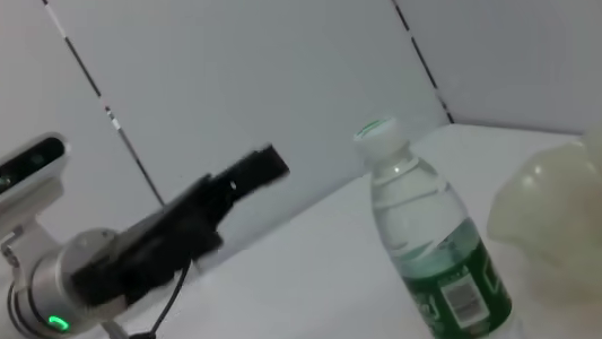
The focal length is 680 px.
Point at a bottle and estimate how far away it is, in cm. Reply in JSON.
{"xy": [432, 240], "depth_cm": 43.2}
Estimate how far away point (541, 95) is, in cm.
74.6
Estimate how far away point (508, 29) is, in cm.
73.4
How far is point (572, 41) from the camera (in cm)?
65.6
